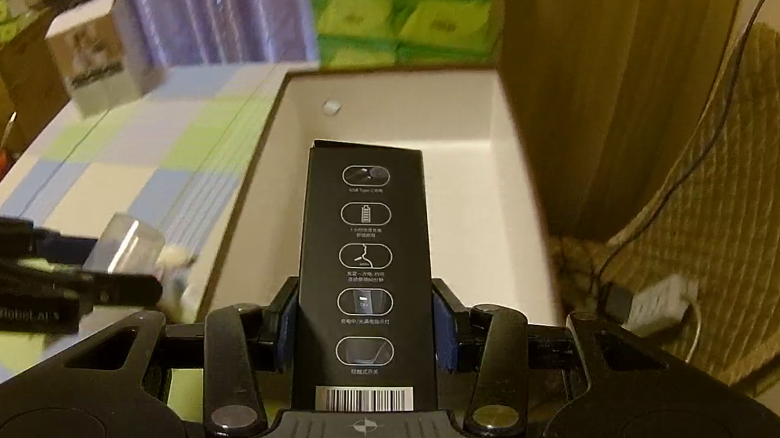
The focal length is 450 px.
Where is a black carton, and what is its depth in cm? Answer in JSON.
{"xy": [366, 264], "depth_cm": 11.6}
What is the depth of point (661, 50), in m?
0.601
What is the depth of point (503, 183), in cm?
47.1
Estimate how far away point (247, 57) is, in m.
1.620
